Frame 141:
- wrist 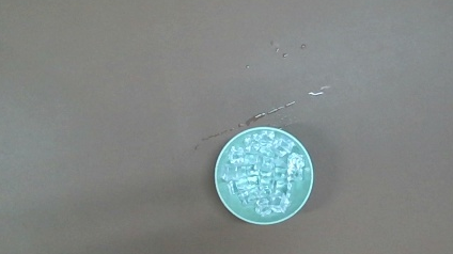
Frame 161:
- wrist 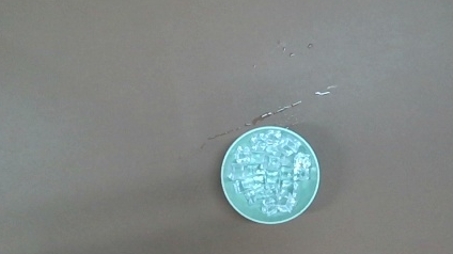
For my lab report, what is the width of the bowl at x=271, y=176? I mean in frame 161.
about 13.7 centimetres

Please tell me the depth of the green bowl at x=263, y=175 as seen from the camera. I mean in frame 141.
about 58.9 centimetres

